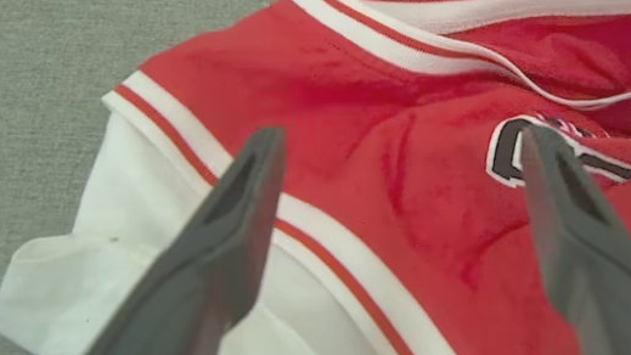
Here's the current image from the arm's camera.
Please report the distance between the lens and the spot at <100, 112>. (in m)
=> 0.222 meters or so.
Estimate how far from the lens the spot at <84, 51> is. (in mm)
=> About 234 millimeters.
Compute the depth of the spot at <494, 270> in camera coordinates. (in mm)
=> 190 millimeters from the camera.
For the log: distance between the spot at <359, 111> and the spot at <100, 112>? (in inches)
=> Best guess: 3.6 inches.
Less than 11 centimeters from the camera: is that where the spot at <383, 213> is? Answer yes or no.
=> no
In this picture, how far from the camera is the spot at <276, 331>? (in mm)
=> About 183 millimeters from the camera.
